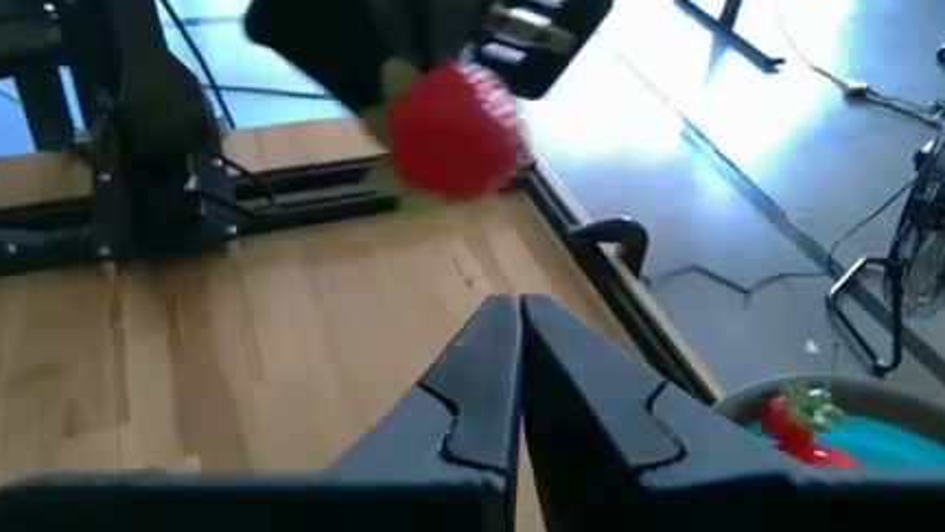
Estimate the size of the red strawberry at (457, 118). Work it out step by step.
Actual size ≈ 3.0 cm
Endpoints: (457, 64), (457, 198)
Apparent size = 198 - 64 = 134 px
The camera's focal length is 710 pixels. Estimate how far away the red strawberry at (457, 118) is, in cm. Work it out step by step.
Distance from the camera = focal length · actual size / apparent size = 710 · 3.0 / 134 = 15.9 cm
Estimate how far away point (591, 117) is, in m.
2.620
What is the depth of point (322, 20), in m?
0.212
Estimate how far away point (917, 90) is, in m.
3.030
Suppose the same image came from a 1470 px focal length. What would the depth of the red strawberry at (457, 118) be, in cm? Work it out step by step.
Distance from the camera = focal length · actual size / apparent size = 1470 · 3.0 / 134 = 32.9 cm
